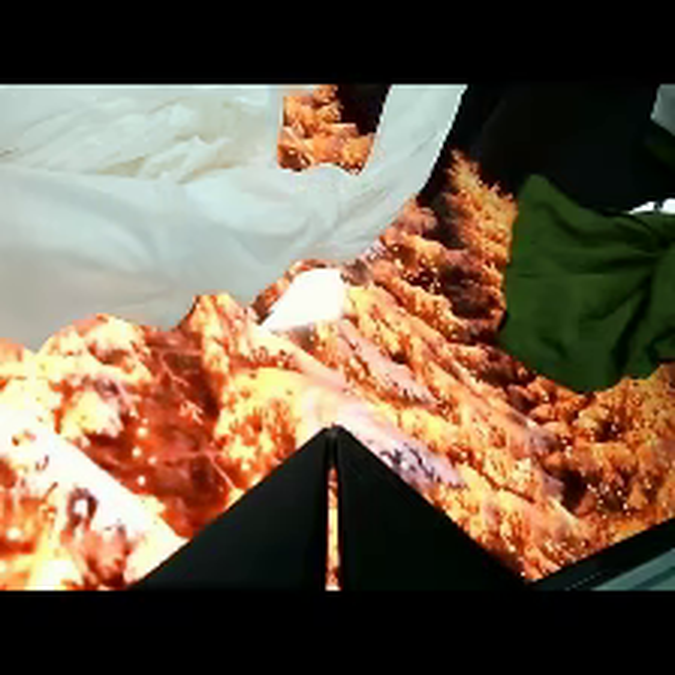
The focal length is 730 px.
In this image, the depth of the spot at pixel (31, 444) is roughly 55.4 centimeters.
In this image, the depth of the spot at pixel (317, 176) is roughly 66.4 centimeters.
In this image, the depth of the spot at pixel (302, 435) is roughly 63.2 centimeters.
